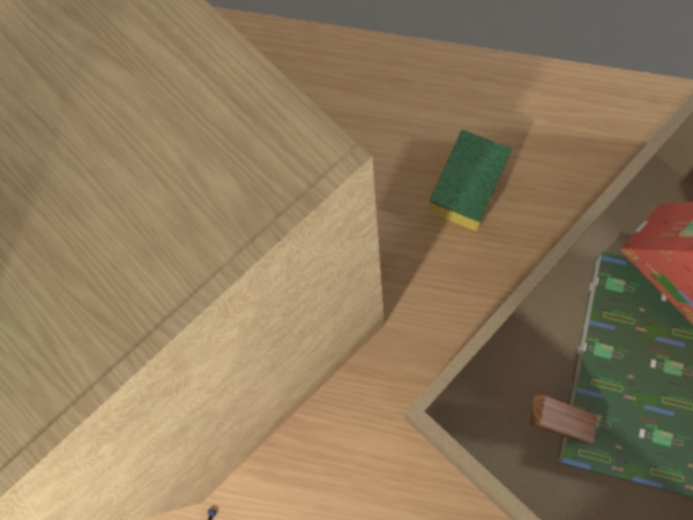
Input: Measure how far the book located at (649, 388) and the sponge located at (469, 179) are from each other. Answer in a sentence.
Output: It comes to 269 millimeters.
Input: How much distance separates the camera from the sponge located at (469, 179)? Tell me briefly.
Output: Roughly 741 millimeters.
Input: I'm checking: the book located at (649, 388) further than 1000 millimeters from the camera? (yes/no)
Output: No
